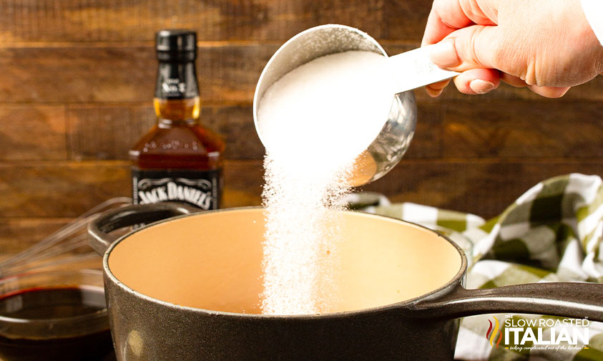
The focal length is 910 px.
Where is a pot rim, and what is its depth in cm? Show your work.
Position in the image: (325, 315)
Opposite edges: (105, 275), (460, 281)
Size in pixels = √((460 − 105)² + (281 − 275)²) = 355 px
Actual size ≈ 17.3 cm
Distance = focal length × actual size / size in pixels = 910 × 17.3 / 355 = 44.3 cm
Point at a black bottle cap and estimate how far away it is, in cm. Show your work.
Position in the image: (176, 45)
Opposite edges: (156, 45), (196, 46)
Size in pixels = √((196 − 156)² + (46 − 45)²) = 40 px
Actual size ≈ 3.0 cm
Distance = focal length × actual size / size in pixels = 910 × 3.0 / 40 = 68.2 cm
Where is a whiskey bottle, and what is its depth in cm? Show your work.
Position in the image: (178, 134)
Opposite edges: (174, 29), (179, 201)
Size in pixels = √((179 − 174)² + (201 − 29)²) = 172 px
Actual size ≈ 13.4 cm
Distance = focal length × actual size / size in pixels = 910 × 13.4 / 172 = 70.9 cm
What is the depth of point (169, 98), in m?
0.698
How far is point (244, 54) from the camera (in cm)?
86.6
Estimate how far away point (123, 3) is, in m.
0.849
